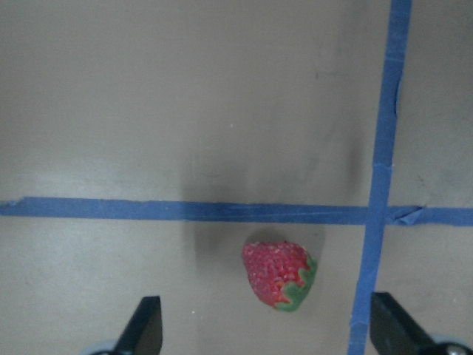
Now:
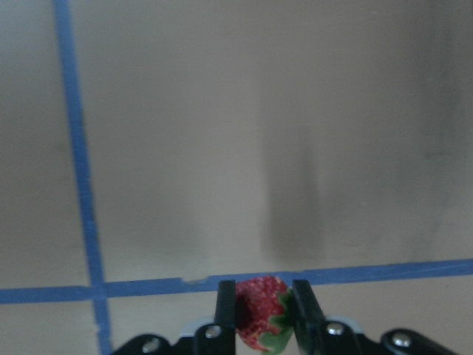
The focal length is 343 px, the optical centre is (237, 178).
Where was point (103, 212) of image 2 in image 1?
out of view
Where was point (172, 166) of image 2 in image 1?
out of view
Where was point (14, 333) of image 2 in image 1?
out of view
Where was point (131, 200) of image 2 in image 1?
out of view
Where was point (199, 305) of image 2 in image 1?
[9, 232]
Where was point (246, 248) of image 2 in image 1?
[74, 164]
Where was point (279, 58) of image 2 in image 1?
out of view
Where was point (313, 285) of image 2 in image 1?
[159, 220]
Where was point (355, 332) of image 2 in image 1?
on the gripper
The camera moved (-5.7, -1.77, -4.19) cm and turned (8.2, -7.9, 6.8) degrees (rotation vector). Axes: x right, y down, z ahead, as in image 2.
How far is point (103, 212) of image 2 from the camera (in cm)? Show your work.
Match in image 1: out of view, so can't triangulate
Depth: about 21.0 cm
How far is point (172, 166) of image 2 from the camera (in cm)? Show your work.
Match in image 1: out of view, so can't triangulate
Depth: about 20.6 cm
